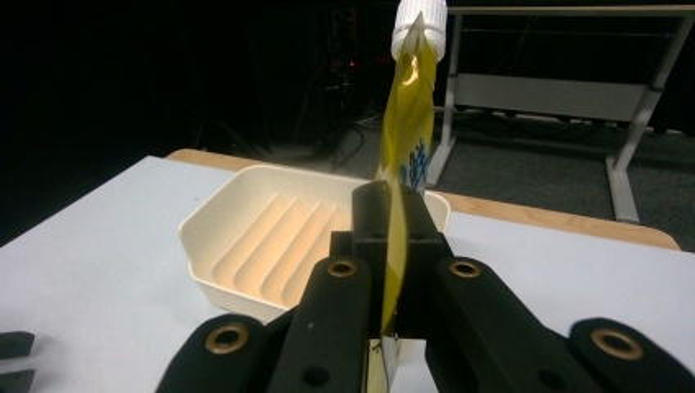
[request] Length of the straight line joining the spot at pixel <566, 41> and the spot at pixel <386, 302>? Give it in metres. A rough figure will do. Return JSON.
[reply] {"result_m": 2.02}
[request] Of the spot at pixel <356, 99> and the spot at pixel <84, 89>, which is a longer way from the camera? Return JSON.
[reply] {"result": "spot at pixel <356, 99>"}
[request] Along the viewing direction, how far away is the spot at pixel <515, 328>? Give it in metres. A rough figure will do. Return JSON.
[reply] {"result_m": 0.06}
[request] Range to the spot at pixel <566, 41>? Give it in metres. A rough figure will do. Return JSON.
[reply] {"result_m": 1.65}
